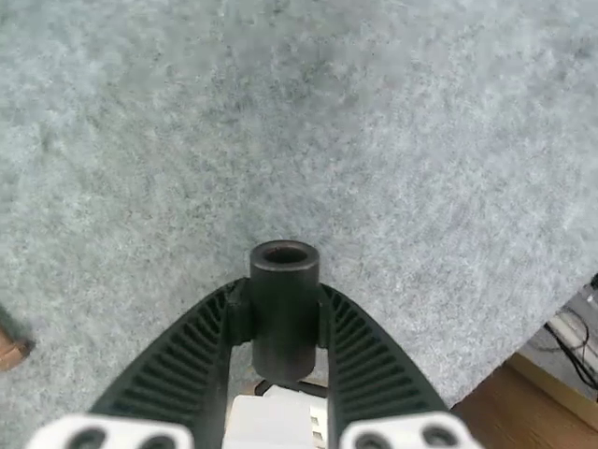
Q1. I'd like to know the distance between the spot at (279, 41) and the carpet seen at (392, 140).
A1. Just about 0.084 meters.

Q2. Estimate the camera's range to the spot at (532, 230).
A2. That's 0.248 meters.

Q3. What's nearer the camera in this picture, the carpet seen at (392, 140) or the black sleeve seen at (285, 299)?
A3. The black sleeve is nearer.

Q4. Distance of the spot at (279, 41) from the lens?
A4. That's 0.236 meters.

Q5. What is the distance between the black sleeve seen at (285, 299) and the spot at (241, 37), measured point to point?
A5. Around 0.173 meters, point to point.

Q6. Work out how far the spot at (163, 39) is from the camera's viewpoint.
A6. Roughly 0.233 meters.

Q7. How much distance separates the camera from the spot at (16, 100)?
A7. Somewhere near 0.233 meters.

